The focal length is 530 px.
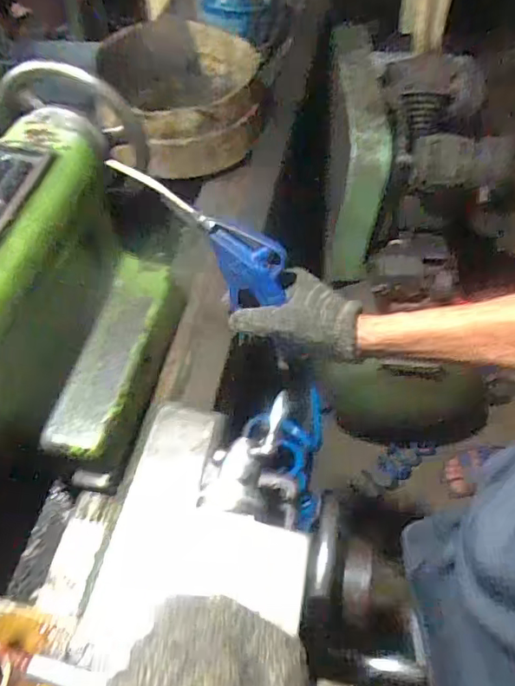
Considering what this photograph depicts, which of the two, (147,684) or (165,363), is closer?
(147,684)

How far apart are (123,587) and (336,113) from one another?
930 mm

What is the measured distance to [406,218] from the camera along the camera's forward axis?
120.7 cm

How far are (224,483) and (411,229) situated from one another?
938 mm

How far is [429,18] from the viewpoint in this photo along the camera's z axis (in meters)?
1.70

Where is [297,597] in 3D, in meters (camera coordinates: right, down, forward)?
(0.034, 0.215, 0.437)

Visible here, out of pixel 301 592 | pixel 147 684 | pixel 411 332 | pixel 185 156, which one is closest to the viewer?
pixel 147 684

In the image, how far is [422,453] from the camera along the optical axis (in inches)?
57.82

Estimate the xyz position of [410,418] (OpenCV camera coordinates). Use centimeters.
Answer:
(41.5, 20.8, 144.5)

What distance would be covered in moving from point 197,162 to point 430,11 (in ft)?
4.17

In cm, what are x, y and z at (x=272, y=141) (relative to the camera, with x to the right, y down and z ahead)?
(2.8, -38.4, 102.6)

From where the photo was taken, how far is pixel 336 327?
50.0 centimetres

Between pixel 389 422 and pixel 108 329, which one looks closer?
pixel 108 329

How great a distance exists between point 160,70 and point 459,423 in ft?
3.74

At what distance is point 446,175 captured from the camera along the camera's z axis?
3.445ft

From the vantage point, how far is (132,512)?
0.57 metres

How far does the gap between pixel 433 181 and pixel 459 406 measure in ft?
2.09

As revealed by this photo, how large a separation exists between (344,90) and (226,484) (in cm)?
87.0

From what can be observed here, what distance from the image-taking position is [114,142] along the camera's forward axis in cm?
66.3

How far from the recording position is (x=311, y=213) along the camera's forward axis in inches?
44.74

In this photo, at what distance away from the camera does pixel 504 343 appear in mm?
477

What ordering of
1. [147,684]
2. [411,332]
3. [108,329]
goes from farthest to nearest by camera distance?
[108,329], [411,332], [147,684]

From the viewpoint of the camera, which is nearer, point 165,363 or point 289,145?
point 165,363
